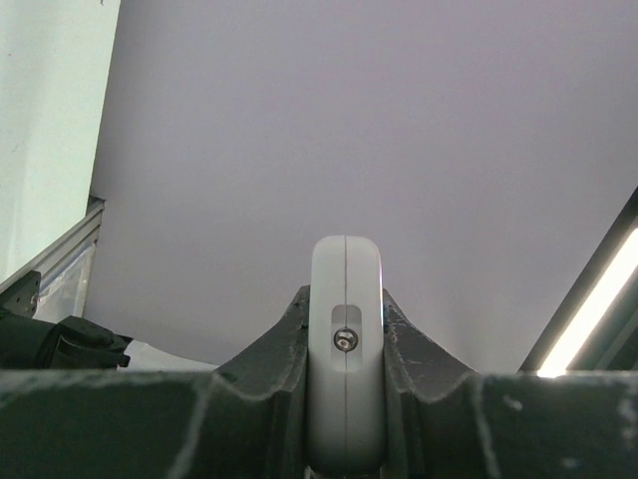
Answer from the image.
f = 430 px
depth diff the spot at pixel (x=88, y=303) - the spot at pixel (x=397, y=86) (mm):
149
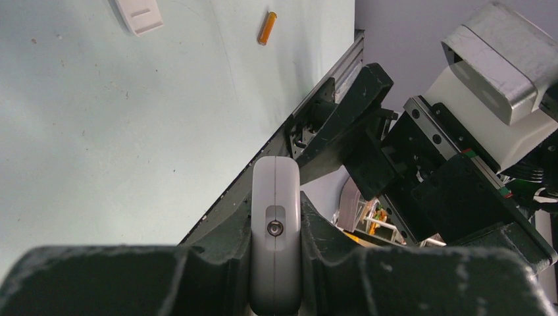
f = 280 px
depth diff the spot at pixel (x=126, y=74) - the spot at pixel (x=521, y=226) (mm):
93
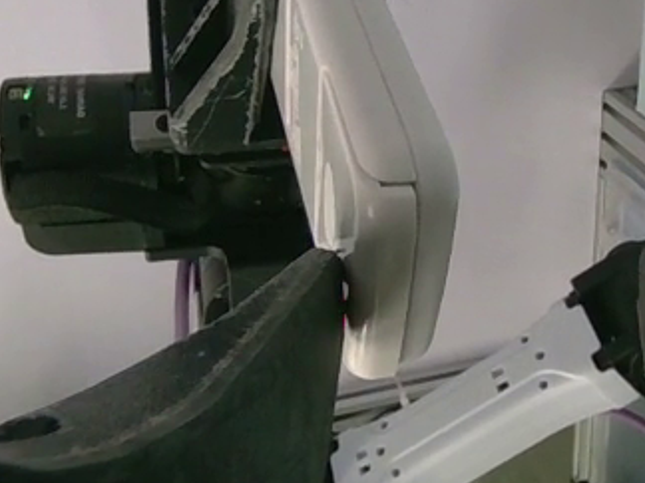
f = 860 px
depth diff the spot at pixel (x=409, y=201) - the spot at pixel (x=196, y=434) (mm):
52
